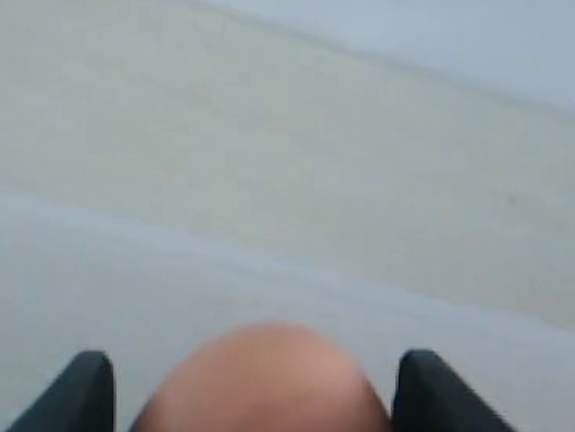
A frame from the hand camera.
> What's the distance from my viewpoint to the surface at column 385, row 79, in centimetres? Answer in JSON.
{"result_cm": 32.6}
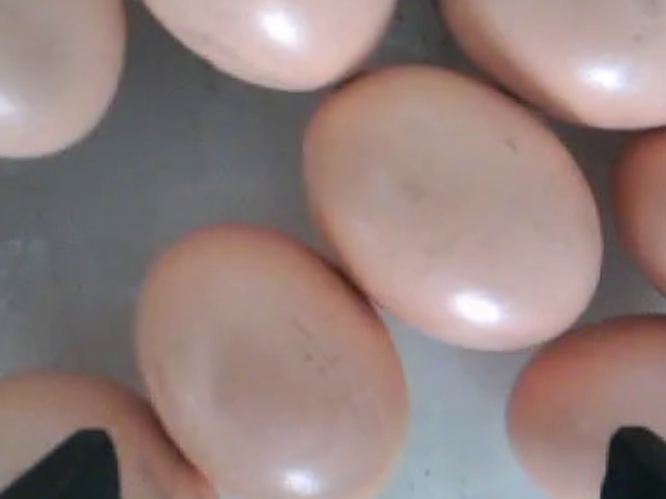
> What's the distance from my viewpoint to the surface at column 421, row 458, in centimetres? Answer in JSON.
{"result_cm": 19.5}
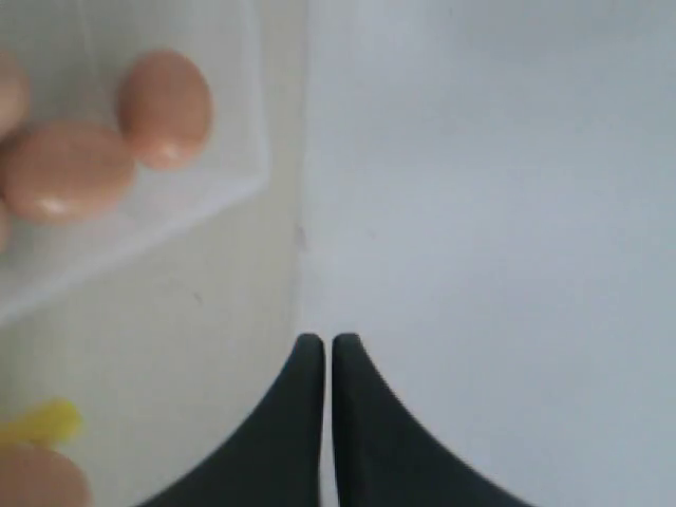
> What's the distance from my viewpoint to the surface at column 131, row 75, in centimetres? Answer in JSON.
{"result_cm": 25.2}
